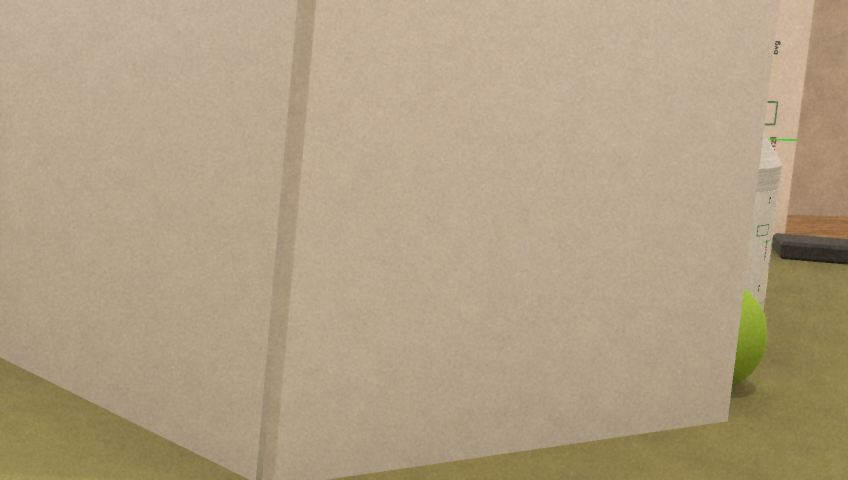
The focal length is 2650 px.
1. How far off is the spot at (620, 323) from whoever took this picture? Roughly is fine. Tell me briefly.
Looking through the camera, the spot at (620, 323) is about 1.3 metres away.
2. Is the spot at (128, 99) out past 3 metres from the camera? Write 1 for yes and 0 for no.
0
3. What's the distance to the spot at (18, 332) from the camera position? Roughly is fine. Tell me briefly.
In camera coordinates, the spot at (18, 332) has a depth of 1.3 metres.
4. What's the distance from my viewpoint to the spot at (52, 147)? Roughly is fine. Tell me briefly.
In camera coordinates, the spot at (52, 147) has a depth of 1.3 metres.
